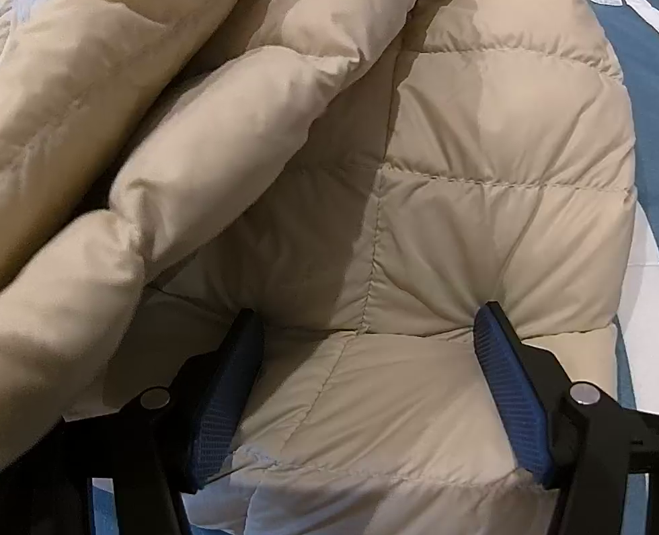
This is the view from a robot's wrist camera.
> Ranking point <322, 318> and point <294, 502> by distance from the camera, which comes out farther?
point <322, 318>
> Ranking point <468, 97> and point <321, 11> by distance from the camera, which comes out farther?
point <468, 97>
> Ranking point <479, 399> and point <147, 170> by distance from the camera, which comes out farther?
point <479, 399>
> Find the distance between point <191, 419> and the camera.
approx. 7.3 cm
